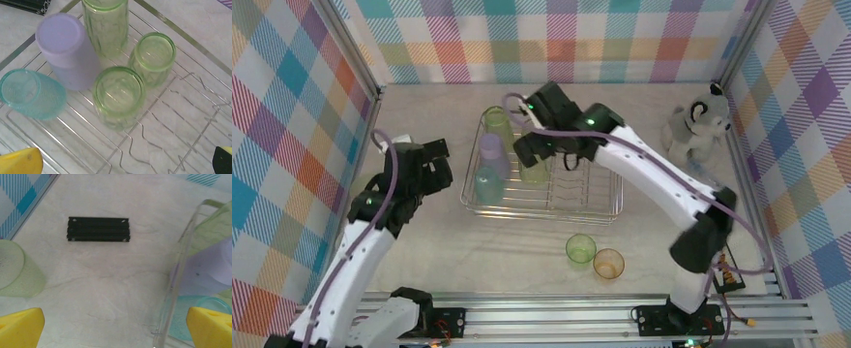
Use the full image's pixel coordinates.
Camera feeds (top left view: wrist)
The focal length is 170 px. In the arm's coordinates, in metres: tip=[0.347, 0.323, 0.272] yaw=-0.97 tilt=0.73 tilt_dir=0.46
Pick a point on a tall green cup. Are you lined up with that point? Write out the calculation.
Tall green cup: at (104, 16)
Going straight down, the gripper lands at: (111, 143)
Offset right in the image ≈ -0.017 m
Offset up in the image ≈ 0.161 m
Image right, in the arm's axes = (cos(yaw), sin(yaw)) = (cos(-0.97), sin(-0.97)) = (0.565, -0.825)
Image up, in the arm's axes = (-sin(yaw), cos(yaw)) = (0.825, 0.565)
Move = offset right × image right + offset up × image up = -0.017 × (0.565, -0.825) + 0.161 × (0.825, 0.565) = (0.123, 0.105) m
Target = tip + move = (0.347, 0.323) + (0.123, 0.105) = (0.470, 0.428) m
Length of the move = √(0.123² + 0.105²) = 0.162 m
Lined up (within 0.02 m)? 0.162 ≥ 0.02, so no
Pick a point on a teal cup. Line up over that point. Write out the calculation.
Teal cup: at (31, 95)
Going straight down, the gripper lands at: (111, 143)
Offset right in the image ≈ -0.111 m
Offset up in the image ≈ 0.065 m
Image right, in the arm's axes = (cos(yaw), sin(yaw)) = (cos(-0.97), sin(-0.97)) = (0.565, -0.825)
Image up, in the arm's axes = (-sin(yaw), cos(yaw)) = (0.825, 0.565)
Move = offset right × image right + offset up × image up = -0.111 × (0.565, -0.825) + 0.065 × (0.825, 0.565) = (-0.009, 0.128) m
Target = tip + move = (0.347, 0.323) + (-0.009, 0.128) = (0.338, 0.451) m
Length of the move = √((-0.009)² + 0.128²) = 0.128 m
Already lined up (within 0.02 m)? 0.128 ≥ 0.02, so no
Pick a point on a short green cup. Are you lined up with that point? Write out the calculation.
Short green cup: at (119, 93)
Going straight down, the gripper lands at: (111, 143)
Offset right in the image ≈ 0.002 m
Offset up in the image ≈ 0.058 m
Image right, in the arm's axes = (cos(yaw), sin(yaw)) = (cos(-0.97), sin(-0.97)) = (0.565, -0.825)
Image up, in the arm's axes = (-sin(yaw), cos(yaw)) = (0.825, 0.565)
Move = offset right × image right + offset up × image up = 0.002 × (0.565, -0.825) + 0.058 × (0.825, 0.565) = (0.049, 0.031) m
Target = tip + move = (0.347, 0.323) + (0.049, 0.031) = (0.396, 0.354) m
Length of the move = √(0.049² + 0.031²) = 0.058 m
Lined up (within 0.02 m)? 0.058 ≥ 0.02, so no
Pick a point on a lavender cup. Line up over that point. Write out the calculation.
Lavender cup: at (66, 47)
Going straight down, the gripper lands at: (111, 143)
Offset right in the image ≈ -0.062 m
Offset up in the image ≈ 0.116 m
Image right, in the arm's axes = (cos(yaw), sin(yaw)) = (cos(-0.97), sin(-0.97)) = (0.565, -0.825)
Image up, in the arm's axes = (-sin(yaw), cos(yaw)) = (0.825, 0.565)
Move = offset right × image right + offset up × image up = -0.062 × (0.565, -0.825) + 0.116 × (0.825, 0.565) = (0.061, 0.117) m
Target = tip + move = (0.347, 0.323) + (0.061, 0.117) = (0.408, 0.440) m
Length of the move = √(0.061² + 0.117²) = 0.132 m
Already lined up (within 0.02 m)? 0.132 ≥ 0.02, so no
